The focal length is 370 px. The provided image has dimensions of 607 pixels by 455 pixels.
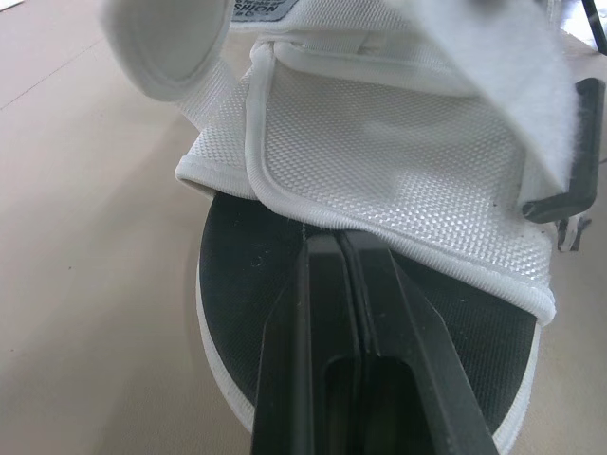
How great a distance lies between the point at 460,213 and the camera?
0.092 m

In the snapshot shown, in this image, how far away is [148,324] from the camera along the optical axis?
0.110m

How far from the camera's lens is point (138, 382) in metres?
0.098

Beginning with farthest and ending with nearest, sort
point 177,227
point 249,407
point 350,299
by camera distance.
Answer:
1. point 177,227
2. point 249,407
3. point 350,299

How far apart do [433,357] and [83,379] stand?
9.4 cm

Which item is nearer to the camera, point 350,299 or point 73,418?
point 350,299

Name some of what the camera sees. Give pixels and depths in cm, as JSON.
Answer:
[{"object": "black insole", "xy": [236, 256], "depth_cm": 10.4}]

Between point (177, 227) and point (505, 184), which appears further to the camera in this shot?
point (177, 227)

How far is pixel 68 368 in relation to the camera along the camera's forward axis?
10.4 cm

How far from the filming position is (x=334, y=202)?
9.7 cm

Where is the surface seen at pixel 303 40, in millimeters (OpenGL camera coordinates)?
(0, 55, -108)

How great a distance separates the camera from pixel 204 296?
0.100 meters

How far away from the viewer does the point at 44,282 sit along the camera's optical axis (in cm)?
12.9

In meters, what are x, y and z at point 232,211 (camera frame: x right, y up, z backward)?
(-0.022, 0.005, -0.112)

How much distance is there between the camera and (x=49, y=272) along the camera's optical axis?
0.132 meters

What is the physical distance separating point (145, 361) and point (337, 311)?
0.068 m

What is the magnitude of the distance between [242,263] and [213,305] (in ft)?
0.045

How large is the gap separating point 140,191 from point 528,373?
150 millimetres
